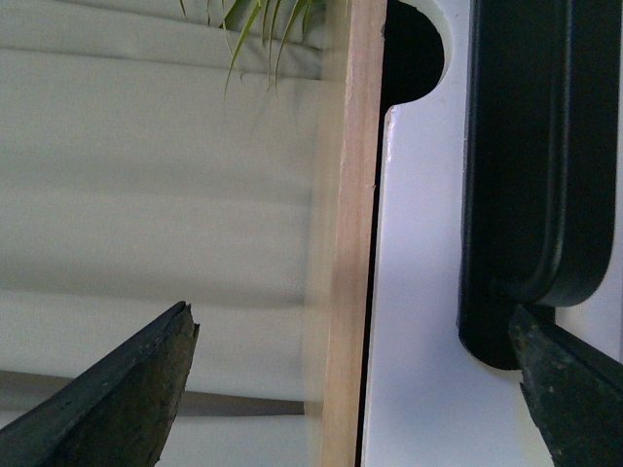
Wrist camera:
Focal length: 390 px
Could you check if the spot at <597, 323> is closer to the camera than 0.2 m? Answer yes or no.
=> yes
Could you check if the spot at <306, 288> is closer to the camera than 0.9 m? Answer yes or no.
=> yes
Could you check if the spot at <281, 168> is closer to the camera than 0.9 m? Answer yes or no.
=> yes
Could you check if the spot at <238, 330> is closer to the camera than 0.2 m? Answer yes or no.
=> no
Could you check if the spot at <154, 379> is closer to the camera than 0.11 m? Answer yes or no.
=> yes
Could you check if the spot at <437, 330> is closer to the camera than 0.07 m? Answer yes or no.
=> no
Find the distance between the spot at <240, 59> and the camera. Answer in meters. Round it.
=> 0.38 m
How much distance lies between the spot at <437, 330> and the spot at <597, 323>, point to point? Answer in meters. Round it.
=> 0.05 m
